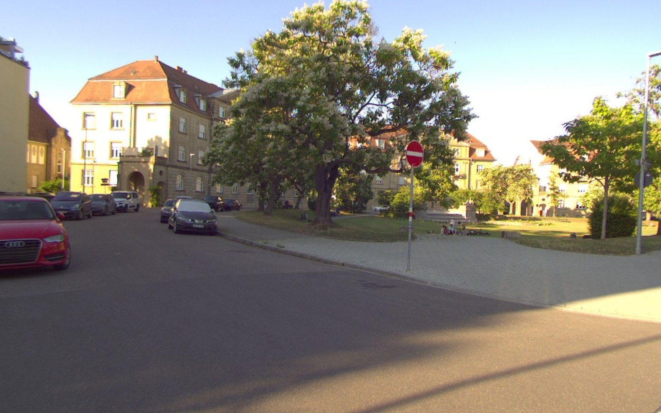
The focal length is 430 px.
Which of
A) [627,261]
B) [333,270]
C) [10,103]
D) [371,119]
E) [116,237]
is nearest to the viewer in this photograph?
[333,270]

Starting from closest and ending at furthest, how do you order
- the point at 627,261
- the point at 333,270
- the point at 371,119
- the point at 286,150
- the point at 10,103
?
1. the point at 333,270
2. the point at 627,261
3. the point at 371,119
4. the point at 286,150
5. the point at 10,103

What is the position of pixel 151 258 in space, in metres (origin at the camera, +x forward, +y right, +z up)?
(10.02, -4.21, -1.17)

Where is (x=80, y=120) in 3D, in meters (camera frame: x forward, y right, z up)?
(60.43, -35.72, 11.87)

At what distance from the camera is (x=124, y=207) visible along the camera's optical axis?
116ft

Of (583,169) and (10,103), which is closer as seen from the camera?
(583,169)

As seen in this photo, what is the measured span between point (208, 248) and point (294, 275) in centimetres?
478

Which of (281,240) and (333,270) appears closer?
(333,270)

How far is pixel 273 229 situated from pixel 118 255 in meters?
10.0

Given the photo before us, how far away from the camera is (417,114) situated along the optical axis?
1770 centimetres

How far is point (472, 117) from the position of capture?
18.4m

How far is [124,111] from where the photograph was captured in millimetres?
59374

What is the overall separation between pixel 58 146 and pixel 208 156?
1823 inches

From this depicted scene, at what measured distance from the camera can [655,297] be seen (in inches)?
324

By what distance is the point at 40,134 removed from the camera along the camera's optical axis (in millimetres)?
66733

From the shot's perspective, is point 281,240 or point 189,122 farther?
point 189,122

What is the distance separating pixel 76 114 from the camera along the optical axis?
198 feet

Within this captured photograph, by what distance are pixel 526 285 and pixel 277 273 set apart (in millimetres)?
4926

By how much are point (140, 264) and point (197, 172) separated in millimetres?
60200

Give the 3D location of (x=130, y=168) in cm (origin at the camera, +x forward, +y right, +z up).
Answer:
(5611, -2651, 481)

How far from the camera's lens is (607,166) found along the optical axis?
1879 centimetres

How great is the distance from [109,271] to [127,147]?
178 ft

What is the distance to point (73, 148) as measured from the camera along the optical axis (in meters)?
60.6
